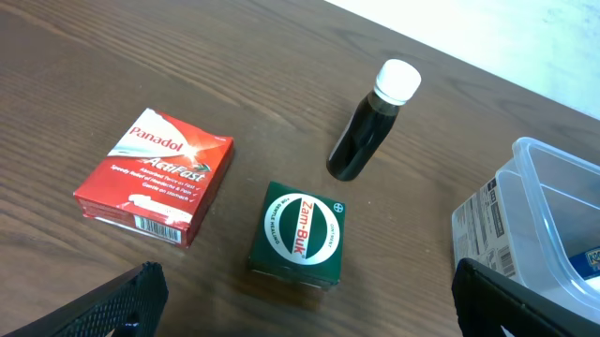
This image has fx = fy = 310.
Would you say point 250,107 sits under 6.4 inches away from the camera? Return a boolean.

false

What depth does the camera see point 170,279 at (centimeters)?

19.4 centimeters

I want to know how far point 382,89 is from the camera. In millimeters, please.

222 millimeters

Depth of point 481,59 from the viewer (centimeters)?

54.2 centimeters

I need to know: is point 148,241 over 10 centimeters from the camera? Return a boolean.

true

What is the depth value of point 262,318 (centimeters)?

19.6 centimeters

